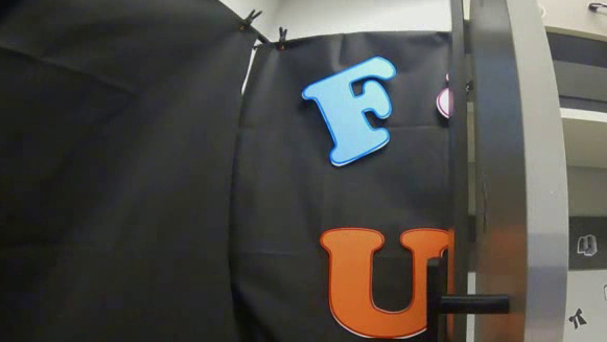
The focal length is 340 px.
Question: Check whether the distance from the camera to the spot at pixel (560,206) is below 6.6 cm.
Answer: no

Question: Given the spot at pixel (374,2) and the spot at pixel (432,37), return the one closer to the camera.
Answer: spot at pixel (432,37)

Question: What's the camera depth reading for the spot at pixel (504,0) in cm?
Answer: 12

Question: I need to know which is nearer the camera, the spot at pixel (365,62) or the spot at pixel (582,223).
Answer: spot at pixel (582,223)

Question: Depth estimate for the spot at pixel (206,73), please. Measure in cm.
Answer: 84

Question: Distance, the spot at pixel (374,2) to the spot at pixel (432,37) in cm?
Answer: 64

